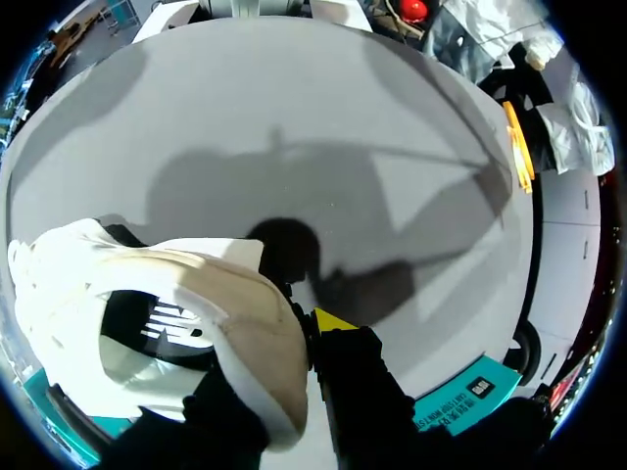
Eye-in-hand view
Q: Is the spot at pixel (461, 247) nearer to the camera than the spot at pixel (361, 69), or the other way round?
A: the spot at pixel (361, 69)
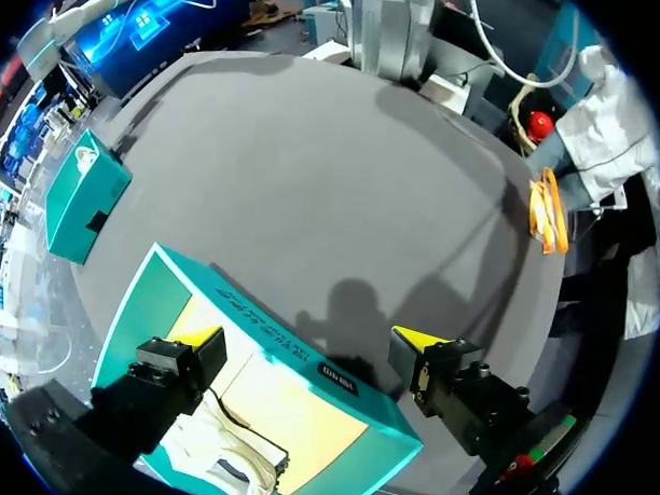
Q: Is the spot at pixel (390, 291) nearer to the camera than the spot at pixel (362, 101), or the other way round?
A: the spot at pixel (390, 291)
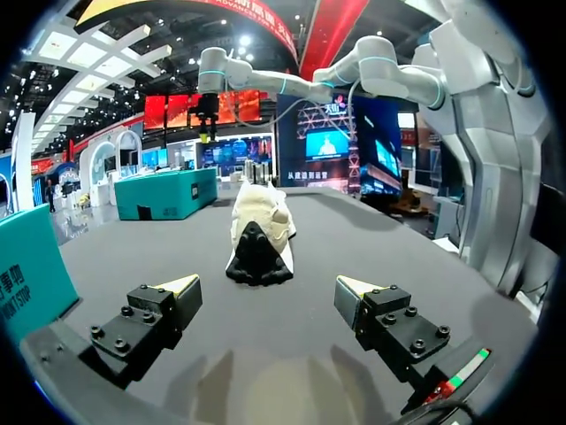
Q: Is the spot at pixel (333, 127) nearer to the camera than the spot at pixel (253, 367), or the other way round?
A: the spot at pixel (253, 367)
